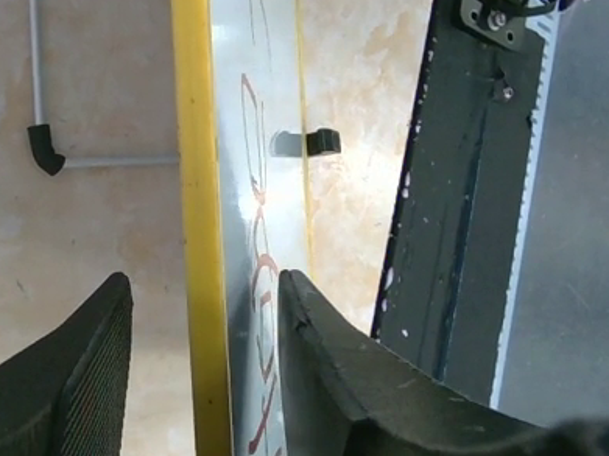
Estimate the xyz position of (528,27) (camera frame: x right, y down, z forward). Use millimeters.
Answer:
(171, -156, 544)

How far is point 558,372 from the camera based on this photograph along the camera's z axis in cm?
56.8

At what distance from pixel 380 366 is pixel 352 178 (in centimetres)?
35.0

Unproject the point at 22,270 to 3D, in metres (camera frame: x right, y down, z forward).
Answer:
(-0.137, 0.021, 0.313)

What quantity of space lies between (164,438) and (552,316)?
33.7 cm

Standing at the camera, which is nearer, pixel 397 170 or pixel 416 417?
pixel 416 417

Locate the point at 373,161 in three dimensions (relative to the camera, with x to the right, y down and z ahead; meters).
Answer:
(0.043, -0.044, 0.452)

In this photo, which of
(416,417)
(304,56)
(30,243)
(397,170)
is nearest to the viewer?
(416,417)

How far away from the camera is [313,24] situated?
0.42 m

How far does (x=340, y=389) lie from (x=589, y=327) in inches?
22.01

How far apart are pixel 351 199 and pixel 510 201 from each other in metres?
0.15

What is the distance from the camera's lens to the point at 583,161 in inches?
23.10

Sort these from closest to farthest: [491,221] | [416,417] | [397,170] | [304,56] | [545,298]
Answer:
1. [416,417]
2. [304,56]
3. [397,170]
4. [491,221]
5. [545,298]

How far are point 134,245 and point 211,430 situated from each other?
0.25 metres

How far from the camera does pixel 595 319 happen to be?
599 millimetres

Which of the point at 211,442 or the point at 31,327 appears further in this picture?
the point at 31,327

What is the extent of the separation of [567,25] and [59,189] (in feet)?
1.45

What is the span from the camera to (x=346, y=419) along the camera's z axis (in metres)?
0.07

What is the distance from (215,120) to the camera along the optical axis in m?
0.11

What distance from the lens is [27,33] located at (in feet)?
1.02

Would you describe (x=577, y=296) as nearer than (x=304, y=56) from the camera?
No

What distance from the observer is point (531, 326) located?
0.55 m

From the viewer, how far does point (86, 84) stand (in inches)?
12.99
